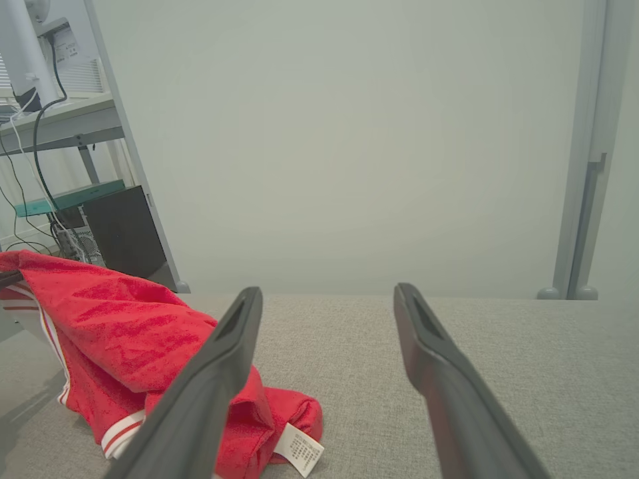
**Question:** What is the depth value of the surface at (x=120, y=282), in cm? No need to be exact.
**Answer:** 31 centimetres

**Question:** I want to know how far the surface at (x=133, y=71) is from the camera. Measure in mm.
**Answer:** 788 millimetres

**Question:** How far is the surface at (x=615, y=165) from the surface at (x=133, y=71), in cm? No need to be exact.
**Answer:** 100 centimetres

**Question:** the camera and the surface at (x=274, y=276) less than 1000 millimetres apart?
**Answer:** yes

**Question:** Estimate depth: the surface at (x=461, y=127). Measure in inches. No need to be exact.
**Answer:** 24 inches

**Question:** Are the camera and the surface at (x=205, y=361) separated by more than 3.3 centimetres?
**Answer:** yes

